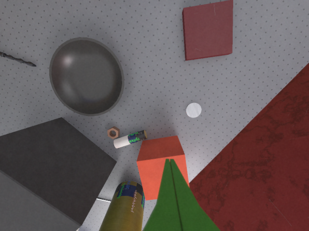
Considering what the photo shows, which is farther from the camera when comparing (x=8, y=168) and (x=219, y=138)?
(x=219, y=138)

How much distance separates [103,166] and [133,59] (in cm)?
15.8

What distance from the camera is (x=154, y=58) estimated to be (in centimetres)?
16.7

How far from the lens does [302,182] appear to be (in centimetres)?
33.2

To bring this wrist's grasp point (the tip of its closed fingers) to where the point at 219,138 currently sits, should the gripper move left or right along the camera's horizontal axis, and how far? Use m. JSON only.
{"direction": "right", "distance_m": 0.090}

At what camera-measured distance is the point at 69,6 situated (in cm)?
15.6

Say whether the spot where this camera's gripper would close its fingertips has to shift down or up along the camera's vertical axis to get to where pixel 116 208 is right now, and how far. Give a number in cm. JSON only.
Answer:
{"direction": "down", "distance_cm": 8.9}

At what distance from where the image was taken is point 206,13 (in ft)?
0.48

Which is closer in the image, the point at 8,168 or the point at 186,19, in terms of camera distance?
the point at 8,168

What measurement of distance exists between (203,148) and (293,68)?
6.41 inches

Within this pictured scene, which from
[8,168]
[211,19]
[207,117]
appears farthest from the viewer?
[207,117]

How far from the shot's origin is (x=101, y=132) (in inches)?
7.63

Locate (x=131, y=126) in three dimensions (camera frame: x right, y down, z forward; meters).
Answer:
(-0.036, 0.016, 0.190)

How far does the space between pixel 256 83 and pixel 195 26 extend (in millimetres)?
115

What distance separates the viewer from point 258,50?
161 mm

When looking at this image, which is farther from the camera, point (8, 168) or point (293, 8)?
point (293, 8)

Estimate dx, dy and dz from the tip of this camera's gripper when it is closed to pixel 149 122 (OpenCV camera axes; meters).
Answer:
(-0.018, -0.025, 0.096)

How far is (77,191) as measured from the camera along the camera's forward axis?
0.13 m

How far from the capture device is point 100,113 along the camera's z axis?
16.3cm

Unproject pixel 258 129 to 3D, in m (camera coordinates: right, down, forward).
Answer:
(0.462, 0.063, 0.540)

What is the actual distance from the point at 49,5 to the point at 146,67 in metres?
0.14

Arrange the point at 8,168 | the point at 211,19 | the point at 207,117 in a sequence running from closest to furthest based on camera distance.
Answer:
the point at 8,168 → the point at 211,19 → the point at 207,117

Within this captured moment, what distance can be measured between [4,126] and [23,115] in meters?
0.04

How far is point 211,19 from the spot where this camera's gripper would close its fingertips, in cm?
17.0

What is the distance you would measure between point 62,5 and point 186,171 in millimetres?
259

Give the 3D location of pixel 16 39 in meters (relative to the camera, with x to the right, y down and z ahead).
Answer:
(-0.189, -0.104, 0.167)

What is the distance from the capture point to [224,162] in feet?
1.92
